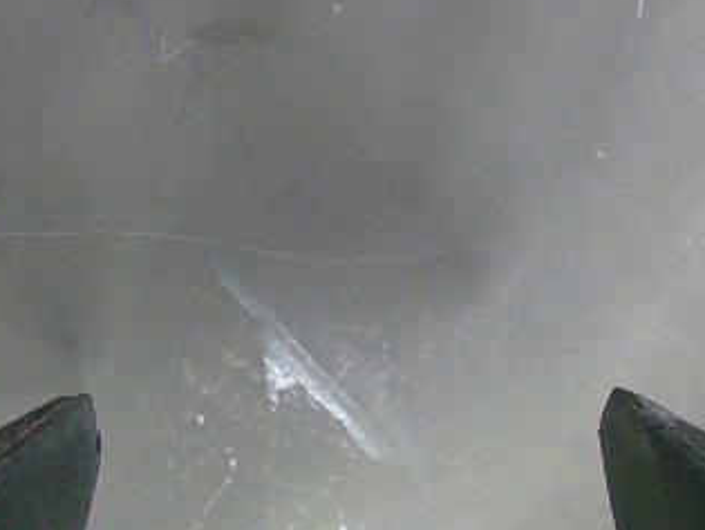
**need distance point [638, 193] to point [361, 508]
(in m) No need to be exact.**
They're about 0.09 metres apart.

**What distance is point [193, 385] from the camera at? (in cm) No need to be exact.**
It's 16 centimetres away.

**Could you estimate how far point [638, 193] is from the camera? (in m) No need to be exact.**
It's roughly 0.18 metres from the lens.

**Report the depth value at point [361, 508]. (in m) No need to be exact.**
That's 0.18 metres.

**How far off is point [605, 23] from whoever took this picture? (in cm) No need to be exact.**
16 centimetres or so.

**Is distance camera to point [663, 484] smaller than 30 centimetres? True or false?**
true

